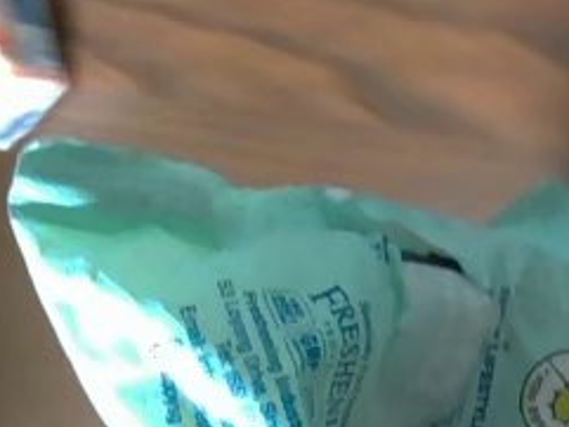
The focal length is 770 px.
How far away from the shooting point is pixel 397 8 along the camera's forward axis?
163 mm

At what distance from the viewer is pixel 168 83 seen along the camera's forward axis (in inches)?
8.66

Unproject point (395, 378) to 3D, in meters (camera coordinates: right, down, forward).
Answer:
(0.013, 0.019, 0.085)

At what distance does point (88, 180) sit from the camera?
85 mm

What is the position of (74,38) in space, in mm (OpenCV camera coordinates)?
(-68, -56, 254)

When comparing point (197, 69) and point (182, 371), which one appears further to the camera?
point (197, 69)

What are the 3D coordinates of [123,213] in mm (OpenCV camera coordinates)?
(-17, 0, 84)

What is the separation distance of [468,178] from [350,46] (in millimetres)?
41

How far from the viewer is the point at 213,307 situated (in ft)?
0.247

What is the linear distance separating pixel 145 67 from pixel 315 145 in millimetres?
70

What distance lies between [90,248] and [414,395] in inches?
1.59

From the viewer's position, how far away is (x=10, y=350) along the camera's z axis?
313 mm

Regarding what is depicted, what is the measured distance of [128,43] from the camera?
232 millimetres

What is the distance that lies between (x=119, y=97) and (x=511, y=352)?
172mm

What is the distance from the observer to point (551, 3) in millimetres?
139

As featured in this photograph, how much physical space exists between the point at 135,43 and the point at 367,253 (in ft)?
0.540

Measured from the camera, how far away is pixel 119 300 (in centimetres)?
7.6

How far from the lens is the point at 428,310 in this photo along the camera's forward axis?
0.289 ft
